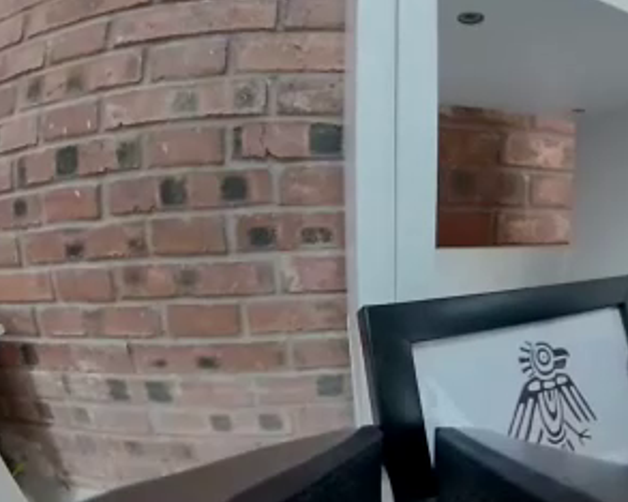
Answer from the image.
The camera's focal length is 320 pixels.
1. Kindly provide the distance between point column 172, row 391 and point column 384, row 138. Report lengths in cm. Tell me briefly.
Just about 52.5 cm.
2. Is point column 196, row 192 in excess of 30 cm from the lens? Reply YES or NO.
YES
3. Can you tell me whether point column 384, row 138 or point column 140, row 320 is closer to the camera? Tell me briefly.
point column 384, row 138
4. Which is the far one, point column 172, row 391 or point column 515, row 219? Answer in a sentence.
Point column 172, row 391 is the farther one.
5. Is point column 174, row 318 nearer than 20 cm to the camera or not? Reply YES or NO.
NO
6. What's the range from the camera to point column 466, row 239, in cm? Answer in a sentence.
It's 42.7 cm away.
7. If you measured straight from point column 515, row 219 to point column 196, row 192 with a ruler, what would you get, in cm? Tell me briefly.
Around 45.5 cm, point to point.
